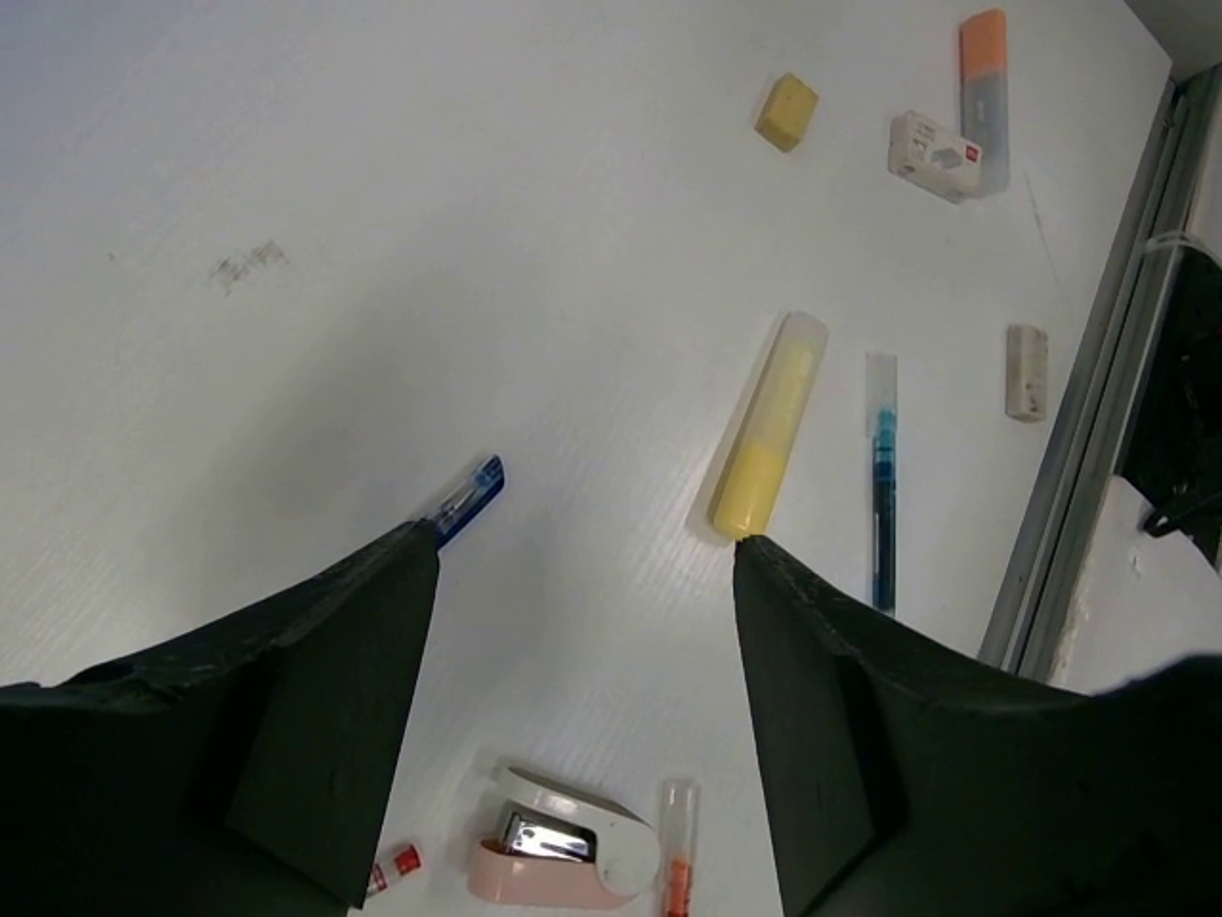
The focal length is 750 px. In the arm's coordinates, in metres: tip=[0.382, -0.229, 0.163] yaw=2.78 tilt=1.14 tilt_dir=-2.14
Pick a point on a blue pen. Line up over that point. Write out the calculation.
Blue pen: at (482, 486)
Where the gripper would land: (438, 584)
Error right in the picture ≈ 0.014 m
Error up in the picture ≈ 0.037 m
Picture right, in the arm's axes = (cos(yaw), sin(yaw)) = (cos(2.78), sin(2.78)) = (-0.935, 0.354)
Picture up, in the arm's axes = (-sin(yaw), cos(yaw)) = (-0.354, -0.935)
Move = error right × picture right + error up × picture up = 0.014 × (-0.935, 0.354) + 0.037 × (-0.354, -0.935) = (-0.026, -0.030) m
New position = tip + move = (0.382, -0.229) + (-0.026, -0.030) = (0.356, -0.259) m
Length of the move = √((-0.026)² + (-0.030)²) = 0.040 m
Lined up already (within 0.02 m)? 0.040 ≥ 0.02, so no
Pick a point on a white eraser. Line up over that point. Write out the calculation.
White eraser: at (930, 153)
Where the gripper would land: (438, 584)
Error right in the picture ≈ 0.251 m
Error up in the picture ≈ 0.240 m
Picture right, in the arm's axes = (cos(yaw), sin(yaw)) = (cos(2.78), sin(2.78)) = (-0.935, 0.354)
Picture up, in the arm's axes = (-sin(yaw), cos(yaw)) = (-0.354, -0.935)
Move = error right × picture right + error up × picture up = 0.251 × (-0.935, 0.354) + 0.240 × (-0.354, -0.935) = (-0.320, -0.136) m
New position = tip + move = (0.382, -0.229) + (-0.320, -0.136) = (0.062, -0.365) m
Length of the move = √((-0.320)² + (-0.136)²) = 0.348 m
Lined up already (within 0.02 m)? 0.348 ≥ 0.02, so no
